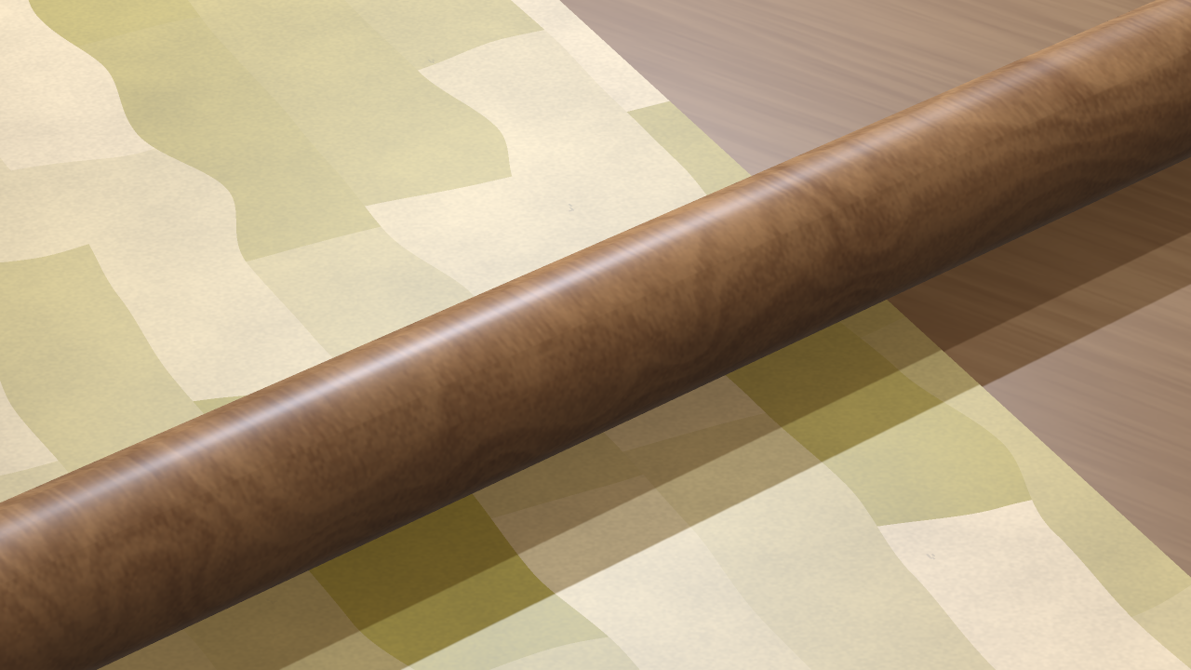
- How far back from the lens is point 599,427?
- around 23.6 in
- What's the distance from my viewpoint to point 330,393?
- around 22.6 in
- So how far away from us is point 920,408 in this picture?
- around 24.3 in
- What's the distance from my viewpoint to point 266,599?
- around 22.7 in
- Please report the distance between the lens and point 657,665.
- around 22.2 in
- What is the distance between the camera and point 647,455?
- around 23.9 in
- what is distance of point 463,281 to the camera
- around 25.6 in
